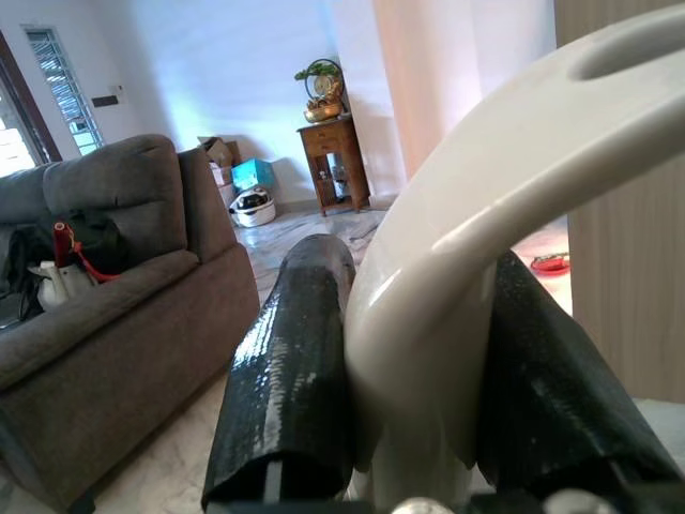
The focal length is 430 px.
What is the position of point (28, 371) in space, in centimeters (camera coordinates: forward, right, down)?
(92.4, -66.3, 25.8)

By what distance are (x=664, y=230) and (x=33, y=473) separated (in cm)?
144.6

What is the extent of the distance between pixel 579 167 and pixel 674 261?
1.02 meters

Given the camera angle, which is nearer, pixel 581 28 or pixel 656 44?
pixel 656 44

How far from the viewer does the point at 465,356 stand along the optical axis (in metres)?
0.06

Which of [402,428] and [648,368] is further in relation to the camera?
[648,368]

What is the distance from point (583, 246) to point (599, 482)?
979mm

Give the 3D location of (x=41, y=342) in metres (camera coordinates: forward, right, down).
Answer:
(0.955, -0.657, 0.203)

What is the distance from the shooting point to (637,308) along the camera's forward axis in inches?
36.37

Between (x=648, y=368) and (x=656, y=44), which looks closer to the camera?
(x=656, y=44)

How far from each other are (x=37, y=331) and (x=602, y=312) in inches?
50.22

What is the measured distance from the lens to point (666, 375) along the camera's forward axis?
0.96m

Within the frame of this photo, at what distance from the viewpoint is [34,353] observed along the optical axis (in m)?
0.94

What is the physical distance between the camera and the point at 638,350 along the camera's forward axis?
3.157ft

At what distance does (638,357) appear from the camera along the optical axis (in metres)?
0.97

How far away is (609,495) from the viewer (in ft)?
0.22

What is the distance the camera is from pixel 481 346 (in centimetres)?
6.1

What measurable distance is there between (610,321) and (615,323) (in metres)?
0.01

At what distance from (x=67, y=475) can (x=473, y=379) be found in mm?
1270

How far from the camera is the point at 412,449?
2.53 inches

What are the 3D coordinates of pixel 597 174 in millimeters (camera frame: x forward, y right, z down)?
(62, 37, -11)
